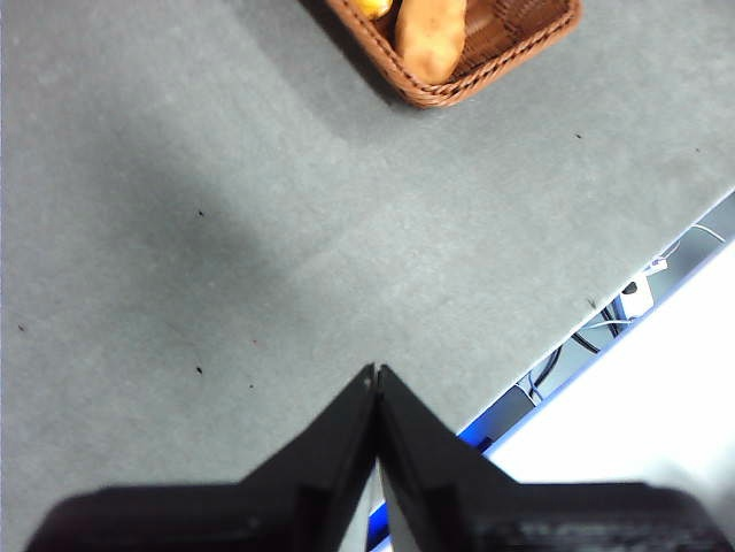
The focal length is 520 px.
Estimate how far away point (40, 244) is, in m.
0.388
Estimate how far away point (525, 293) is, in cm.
43.9
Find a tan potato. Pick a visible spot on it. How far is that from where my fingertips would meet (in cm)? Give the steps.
Where the fingertips would meet: at (375, 382), depth ≈ 13.3 cm
Tan potato: at (430, 25), depth ≈ 43.3 cm
Forward = object depth − fingertip depth = 43.3 − 13.3 = 30.0 cm
Right of the fingertips ≈ 4.5 cm
Down from the fingertips ≈ -23.4 cm
Total distance = √(forward² + right² + down²) = √(30.0² + 4.5² + (-23.4)²) = 38.3 cm
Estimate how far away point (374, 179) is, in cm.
44.8
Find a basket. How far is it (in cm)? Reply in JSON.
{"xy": [509, 31], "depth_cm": 50.8}
